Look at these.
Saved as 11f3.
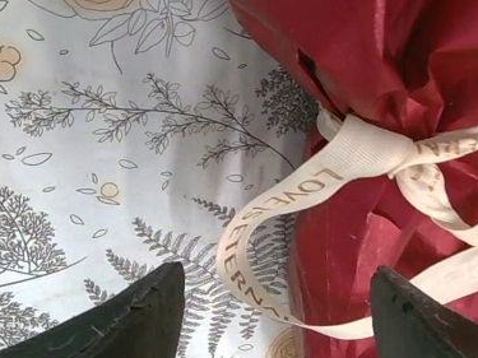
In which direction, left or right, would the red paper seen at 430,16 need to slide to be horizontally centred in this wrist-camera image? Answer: Left
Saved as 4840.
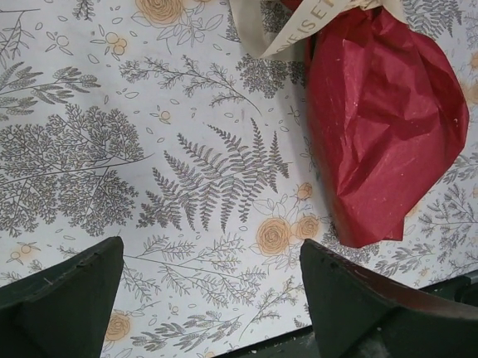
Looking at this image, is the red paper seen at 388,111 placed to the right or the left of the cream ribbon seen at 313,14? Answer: Right
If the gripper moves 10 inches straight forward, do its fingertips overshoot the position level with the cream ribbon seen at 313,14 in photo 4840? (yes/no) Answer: Yes
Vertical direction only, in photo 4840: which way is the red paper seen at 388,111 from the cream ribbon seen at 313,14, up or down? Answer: Down
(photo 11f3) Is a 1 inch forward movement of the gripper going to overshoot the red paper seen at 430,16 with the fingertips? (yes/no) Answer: No
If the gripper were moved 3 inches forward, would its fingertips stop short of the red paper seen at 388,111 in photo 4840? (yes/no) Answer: Yes
